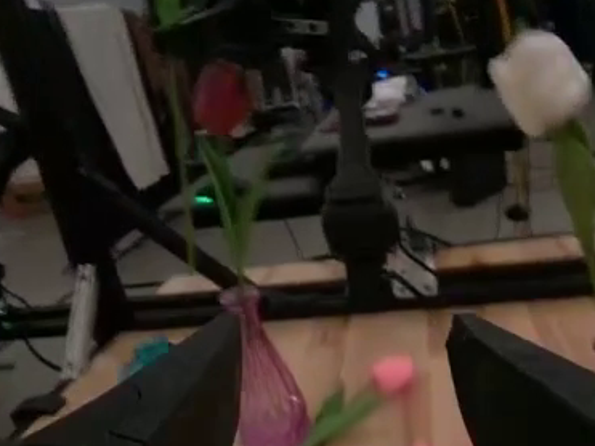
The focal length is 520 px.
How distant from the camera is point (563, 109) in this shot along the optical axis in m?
0.231

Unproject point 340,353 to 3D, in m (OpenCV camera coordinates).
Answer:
(0.048, 0.146, 0.576)

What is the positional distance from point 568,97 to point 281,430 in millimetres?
336

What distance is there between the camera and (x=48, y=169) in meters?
0.662

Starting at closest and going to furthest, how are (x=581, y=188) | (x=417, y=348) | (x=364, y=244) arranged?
(x=581, y=188)
(x=417, y=348)
(x=364, y=244)

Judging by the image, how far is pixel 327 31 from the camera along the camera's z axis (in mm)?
373

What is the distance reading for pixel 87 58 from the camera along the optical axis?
360.1 centimetres

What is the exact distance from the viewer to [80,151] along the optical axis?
666 millimetres

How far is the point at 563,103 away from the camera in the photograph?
229 mm

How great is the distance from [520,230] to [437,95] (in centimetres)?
40.2

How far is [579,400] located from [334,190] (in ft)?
1.842

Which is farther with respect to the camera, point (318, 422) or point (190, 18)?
point (318, 422)

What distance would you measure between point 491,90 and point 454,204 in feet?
7.648

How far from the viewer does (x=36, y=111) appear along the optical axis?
2.100ft

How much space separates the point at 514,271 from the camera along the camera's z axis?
0.650 m

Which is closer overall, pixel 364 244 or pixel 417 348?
pixel 417 348

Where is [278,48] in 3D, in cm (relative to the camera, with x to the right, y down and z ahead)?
(-1.4, -13.1, 40.0)

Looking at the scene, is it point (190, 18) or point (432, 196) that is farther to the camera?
point (432, 196)

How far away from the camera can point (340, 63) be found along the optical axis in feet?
1.289

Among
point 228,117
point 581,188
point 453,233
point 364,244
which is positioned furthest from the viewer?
point 453,233

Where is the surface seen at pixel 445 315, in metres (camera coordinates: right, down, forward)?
(0.174, 0.109, 0.610)

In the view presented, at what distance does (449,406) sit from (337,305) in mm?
222
